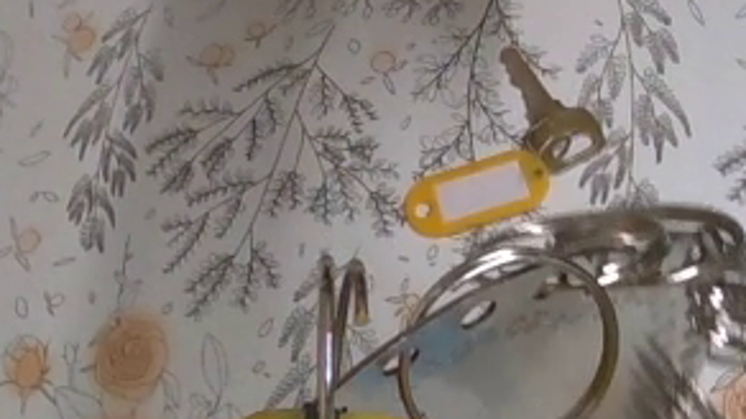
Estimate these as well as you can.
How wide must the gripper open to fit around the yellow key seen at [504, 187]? 0.021 m
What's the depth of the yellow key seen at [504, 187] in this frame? 0.333 m
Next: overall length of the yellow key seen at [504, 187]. 0.049 m
